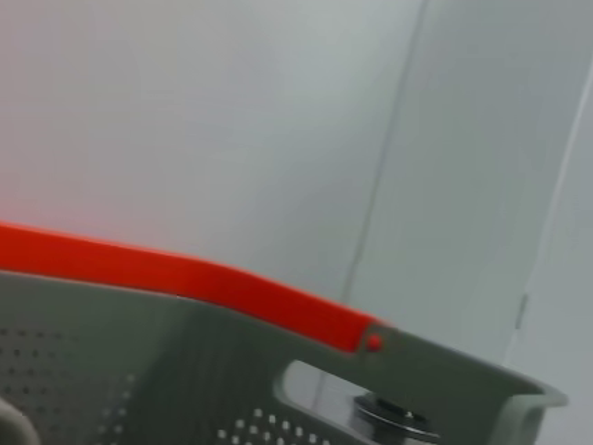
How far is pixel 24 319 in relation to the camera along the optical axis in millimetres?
443

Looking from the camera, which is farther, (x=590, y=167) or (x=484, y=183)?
(x=590, y=167)

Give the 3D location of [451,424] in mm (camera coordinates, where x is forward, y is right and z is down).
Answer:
(411, 76, 100)

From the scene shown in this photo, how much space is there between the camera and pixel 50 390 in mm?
460

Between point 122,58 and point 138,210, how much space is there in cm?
8.9

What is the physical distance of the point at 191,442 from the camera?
1.644ft

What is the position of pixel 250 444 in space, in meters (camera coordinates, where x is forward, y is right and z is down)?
(0.488, -0.026, 0.129)

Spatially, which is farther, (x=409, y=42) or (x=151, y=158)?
(x=409, y=42)

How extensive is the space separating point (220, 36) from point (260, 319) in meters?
0.17

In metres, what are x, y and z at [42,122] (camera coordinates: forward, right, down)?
(0.447, -0.131, -0.052)

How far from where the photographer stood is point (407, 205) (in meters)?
0.72

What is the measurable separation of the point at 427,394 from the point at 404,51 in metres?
0.33

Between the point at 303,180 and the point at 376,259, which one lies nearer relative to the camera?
the point at 303,180

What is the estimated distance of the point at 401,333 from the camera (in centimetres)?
44.6

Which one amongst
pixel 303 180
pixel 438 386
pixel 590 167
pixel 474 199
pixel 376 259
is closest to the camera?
pixel 438 386

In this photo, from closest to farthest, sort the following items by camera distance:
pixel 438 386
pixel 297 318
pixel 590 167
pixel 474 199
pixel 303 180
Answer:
pixel 438 386 → pixel 297 318 → pixel 303 180 → pixel 474 199 → pixel 590 167

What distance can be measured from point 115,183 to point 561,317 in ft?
2.06

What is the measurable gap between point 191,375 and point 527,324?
1.888ft

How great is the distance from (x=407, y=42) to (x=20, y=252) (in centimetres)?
36.1

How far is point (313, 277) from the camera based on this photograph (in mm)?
642

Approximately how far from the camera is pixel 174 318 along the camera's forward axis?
0.51 metres

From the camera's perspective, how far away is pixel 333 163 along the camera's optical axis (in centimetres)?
63.2

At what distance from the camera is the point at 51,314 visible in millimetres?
452
